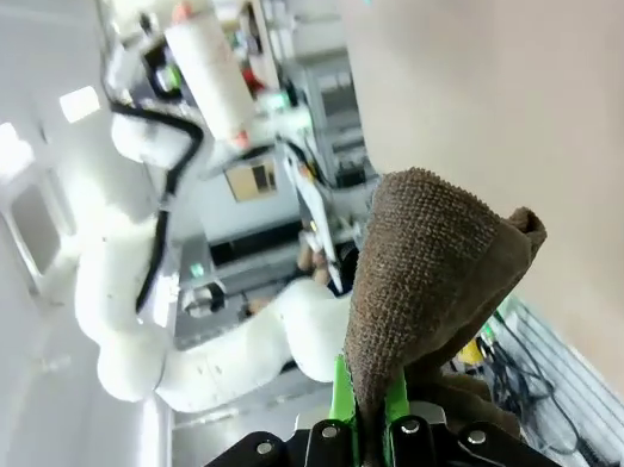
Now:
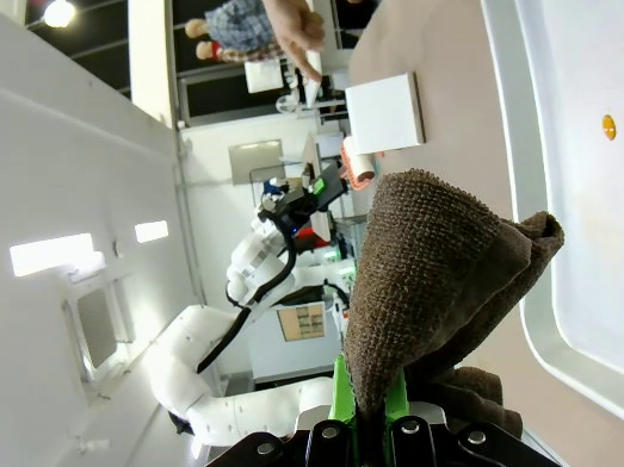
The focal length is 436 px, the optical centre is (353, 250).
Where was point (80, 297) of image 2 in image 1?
[13, 200]
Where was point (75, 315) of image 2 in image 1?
[11, 222]
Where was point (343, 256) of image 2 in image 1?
[293, 103]
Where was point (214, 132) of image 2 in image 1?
out of view
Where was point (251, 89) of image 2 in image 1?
out of view
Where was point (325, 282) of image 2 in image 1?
[276, 138]
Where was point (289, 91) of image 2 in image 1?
out of view
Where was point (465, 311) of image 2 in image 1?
on the gripper
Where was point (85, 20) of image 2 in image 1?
out of view
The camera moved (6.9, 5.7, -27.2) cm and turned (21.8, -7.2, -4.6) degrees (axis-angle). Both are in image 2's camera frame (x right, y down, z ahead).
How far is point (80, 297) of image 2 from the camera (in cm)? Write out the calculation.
Match in image 1: (13, 200)
Lens distortion: too large to triangulate
Estimated depth ~ 256.9 cm
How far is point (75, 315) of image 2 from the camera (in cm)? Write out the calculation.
Match in image 1: (11, 222)
Lens distortion: too large to triangulate
Estimated depth ~ 244.5 cm
